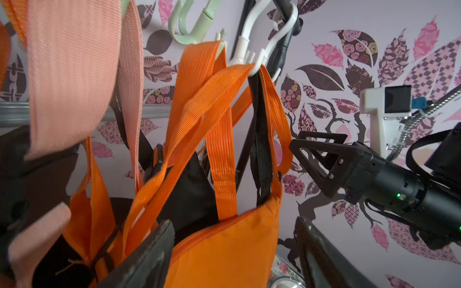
Along the gripper's pointing direction, how far is the fingertip plane from the black strap at column 260, row 152? Answer: Approximately 153 mm
Which way is the black strap at column 260, row 152 from the fingertips, left or right, and how far? Answer: Right by 44 mm
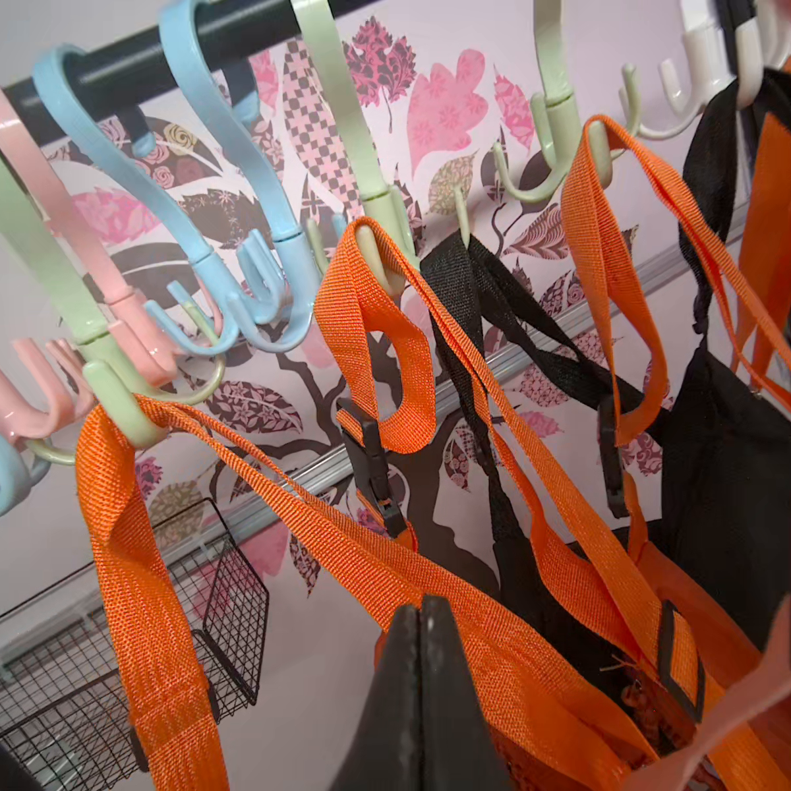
Along the gripper's pointing direction, how far is the fingertip plane from the orange strap at column 772, row 254? Answer: Approximately 217 mm
Which way is the orange strap at column 772, row 254 from the fingertips, left or right, and how far? Answer: Right by 224 mm
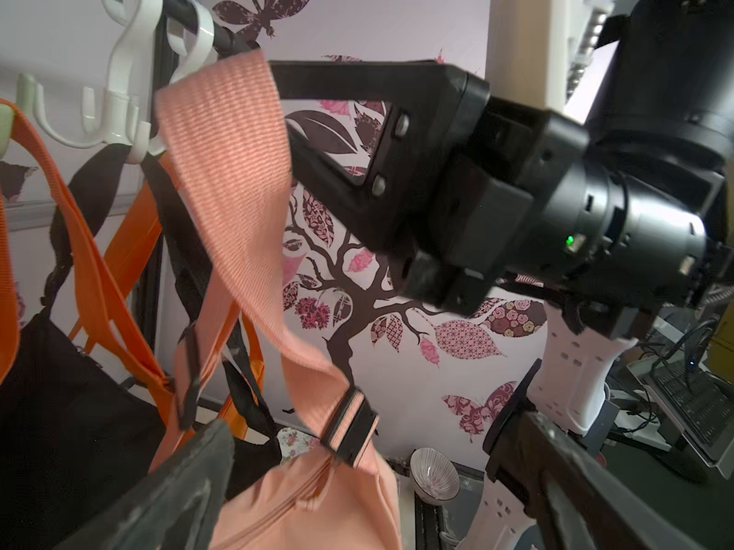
Along the gripper's pointing direction, how far is the fingertip plane from the strap at column 237, row 168? Answer: Approximately 41 mm
Which way is the strap at column 237, row 168 from the fingertips, left or right, and how far? Answer: Left by 44 mm
